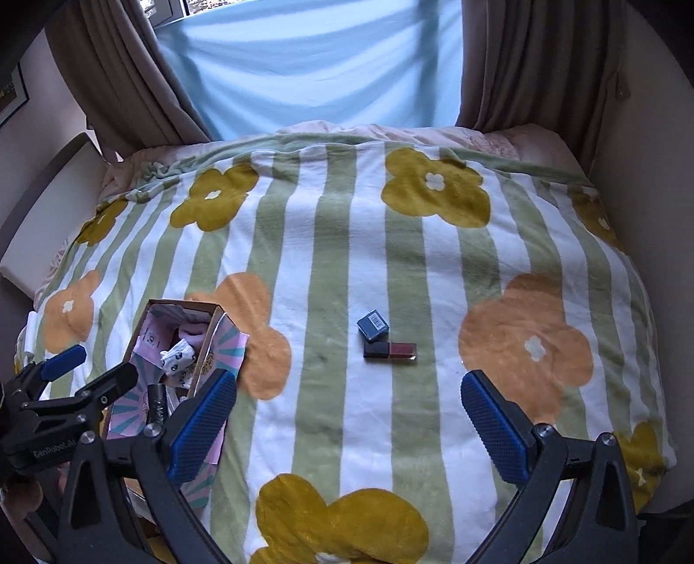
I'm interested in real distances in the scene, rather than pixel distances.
* **spatial distance the spot at pixel column 504, row 119 to the spot at pixel column 431, row 75:** 31.7 cm
* **d(the spot at pixel column 337, row 212, the spot at pixel column 336, row 513):** 51.9 cm
* **est. distance the spot at pixel column 163, row 343 to the spot at pixel column 391, row 328:** 42.0 cm
* **the spot at pixel column 163, row 343 z distance from camera:** 40.8 cm
